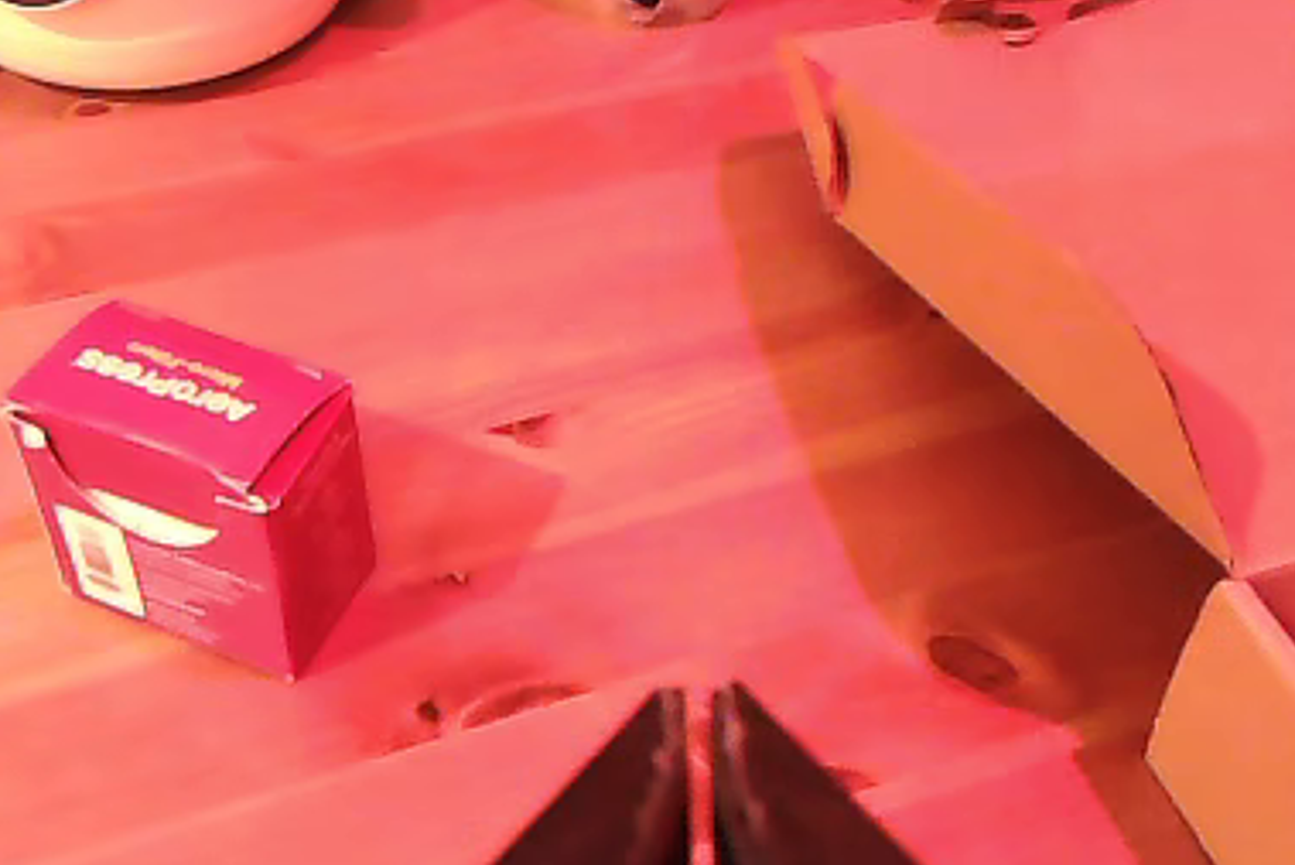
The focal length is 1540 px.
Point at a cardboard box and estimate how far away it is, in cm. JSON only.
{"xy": [196, 473], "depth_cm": 32.6}
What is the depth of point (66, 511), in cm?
35.7
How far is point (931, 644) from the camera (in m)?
0.39
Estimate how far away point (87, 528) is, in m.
0.36
